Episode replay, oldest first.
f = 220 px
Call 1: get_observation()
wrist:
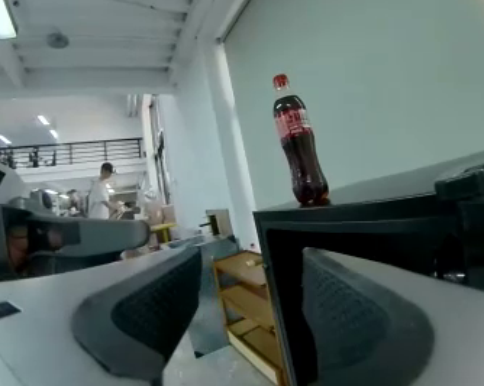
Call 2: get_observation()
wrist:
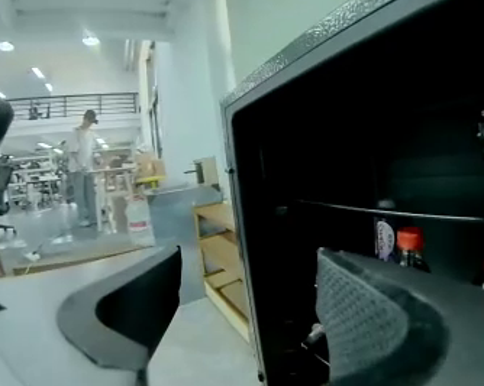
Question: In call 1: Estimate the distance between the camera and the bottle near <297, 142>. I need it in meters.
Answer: 0.351 metres.

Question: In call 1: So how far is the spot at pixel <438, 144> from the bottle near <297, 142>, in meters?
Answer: 0.738 metres.

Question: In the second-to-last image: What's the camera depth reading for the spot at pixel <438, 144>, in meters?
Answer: 0.659 metres.

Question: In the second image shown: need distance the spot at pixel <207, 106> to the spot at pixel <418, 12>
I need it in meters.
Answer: 1.756 metres.

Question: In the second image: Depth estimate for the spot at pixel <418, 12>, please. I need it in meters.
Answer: 0.069 metres.

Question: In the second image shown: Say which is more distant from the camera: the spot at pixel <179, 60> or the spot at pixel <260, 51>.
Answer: The spot at pixel <179, 60>.

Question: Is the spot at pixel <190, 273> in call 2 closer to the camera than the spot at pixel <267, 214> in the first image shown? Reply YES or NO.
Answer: NO.

